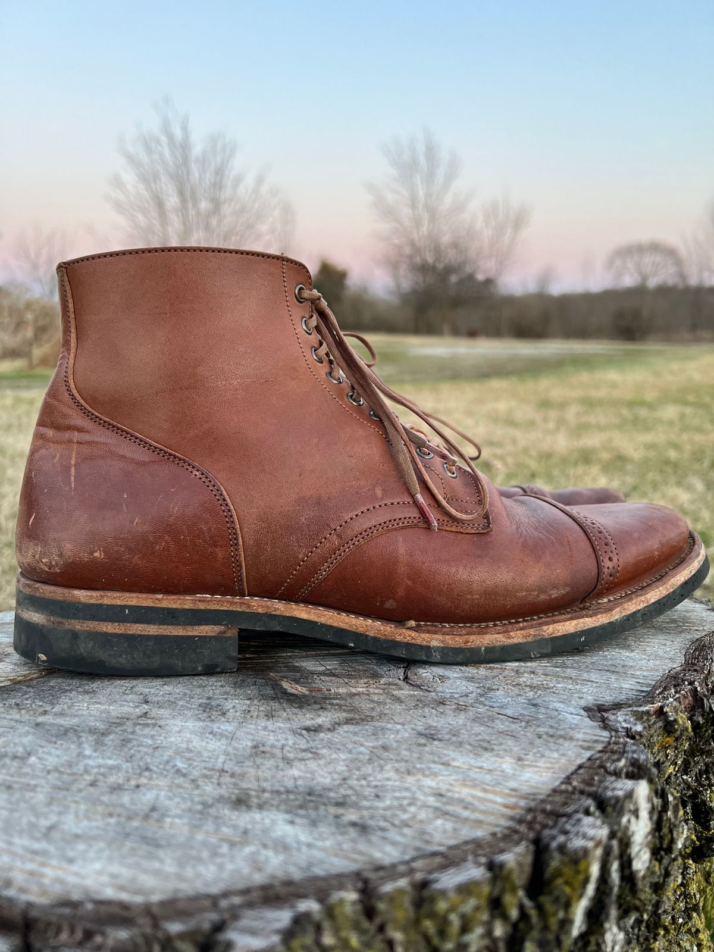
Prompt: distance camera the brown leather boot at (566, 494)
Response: 572 mm.

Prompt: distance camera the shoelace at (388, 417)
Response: 457 mm.

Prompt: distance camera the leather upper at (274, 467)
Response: 440 mm.

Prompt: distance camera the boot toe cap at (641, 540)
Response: 476 mm.

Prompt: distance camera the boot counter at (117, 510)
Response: 431 mm.

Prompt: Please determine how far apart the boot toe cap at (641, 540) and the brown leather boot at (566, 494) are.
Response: Around 99 mm.

